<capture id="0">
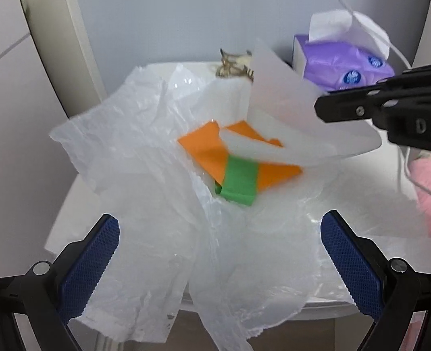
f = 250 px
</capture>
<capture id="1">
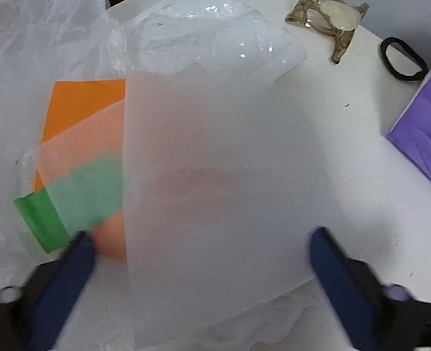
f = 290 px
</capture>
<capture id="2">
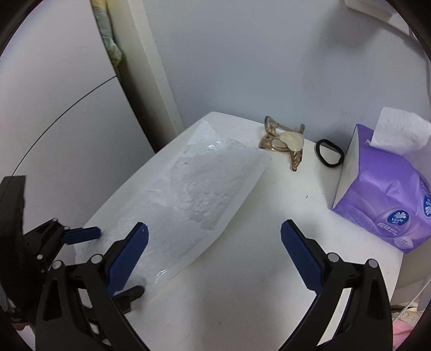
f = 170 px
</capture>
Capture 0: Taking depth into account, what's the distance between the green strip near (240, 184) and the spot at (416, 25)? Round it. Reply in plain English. I get 15 inches.
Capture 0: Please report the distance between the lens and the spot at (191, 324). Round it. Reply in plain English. Around 24 inches.
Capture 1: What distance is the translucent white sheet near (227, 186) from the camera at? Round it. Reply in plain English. I'd say 5 inches.
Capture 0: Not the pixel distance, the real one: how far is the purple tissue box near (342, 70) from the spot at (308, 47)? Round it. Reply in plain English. Best guess: 2 inches.
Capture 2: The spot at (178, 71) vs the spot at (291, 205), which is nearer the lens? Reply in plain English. The spot at (291, 205) is closest.
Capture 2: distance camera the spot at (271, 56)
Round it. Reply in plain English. Roughly 6 inches from the viewpoint.
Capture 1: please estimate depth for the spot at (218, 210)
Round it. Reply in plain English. Approximately 5 inches.
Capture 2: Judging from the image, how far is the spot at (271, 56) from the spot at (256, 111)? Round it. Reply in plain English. Around 4 inches, point to point.
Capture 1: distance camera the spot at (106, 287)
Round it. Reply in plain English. About 5 inches from the camera.
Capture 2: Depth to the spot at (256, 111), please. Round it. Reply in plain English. Roughly 9 inches from the viewpoint.
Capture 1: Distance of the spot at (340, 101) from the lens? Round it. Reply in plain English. Estimated at 6 inches.
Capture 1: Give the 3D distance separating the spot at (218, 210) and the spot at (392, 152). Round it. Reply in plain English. Around 4 inches, point to point.
